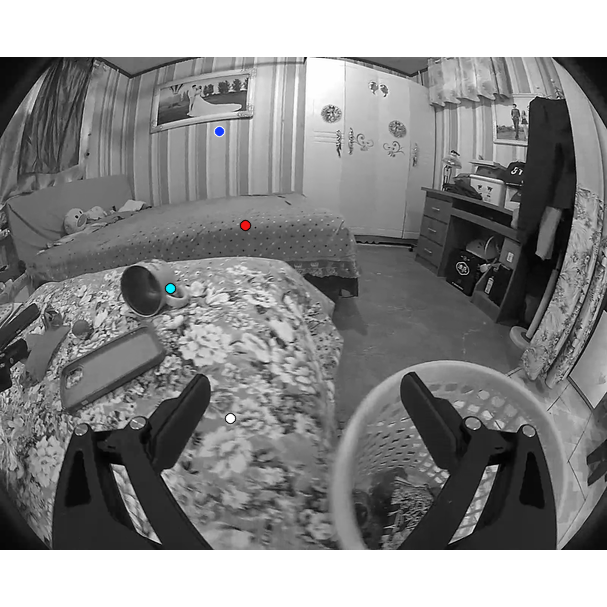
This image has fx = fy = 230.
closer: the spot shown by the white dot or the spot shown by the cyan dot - The spot shown by the white dot.
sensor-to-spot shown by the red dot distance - 0.919 meters.
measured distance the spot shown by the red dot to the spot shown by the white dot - 0.888 meters.
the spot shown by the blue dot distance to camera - 2.084 meters.
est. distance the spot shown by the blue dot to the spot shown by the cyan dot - 2.855 meters.
